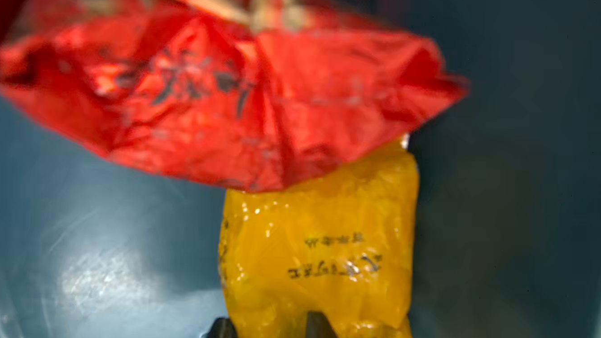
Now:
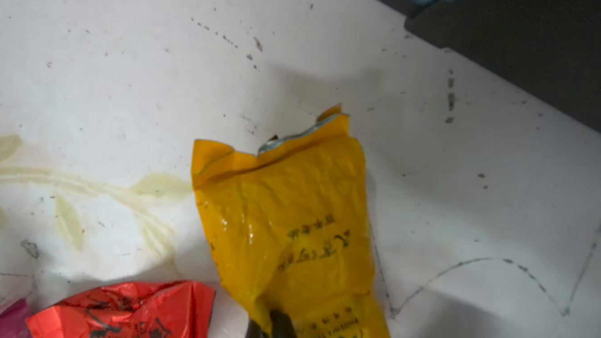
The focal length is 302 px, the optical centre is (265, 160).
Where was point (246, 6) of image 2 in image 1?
out of view
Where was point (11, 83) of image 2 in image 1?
out of view
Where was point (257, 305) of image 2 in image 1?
moved
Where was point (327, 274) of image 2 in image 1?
moved
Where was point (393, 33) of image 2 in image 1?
out of view
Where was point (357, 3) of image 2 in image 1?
out of view
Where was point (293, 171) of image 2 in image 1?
moved
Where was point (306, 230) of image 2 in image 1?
moved
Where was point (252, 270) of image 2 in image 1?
moved
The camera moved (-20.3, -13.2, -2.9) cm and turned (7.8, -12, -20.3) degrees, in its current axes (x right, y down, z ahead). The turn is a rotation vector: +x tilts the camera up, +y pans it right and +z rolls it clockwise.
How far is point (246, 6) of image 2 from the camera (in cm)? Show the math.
Same point in image 1: out of view, so can't triangulate
Depth ~ 12.4 cm
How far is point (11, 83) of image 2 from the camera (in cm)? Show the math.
Same point in image 1: out of view, so can't triangulate
Depth ~ 13.4 cm
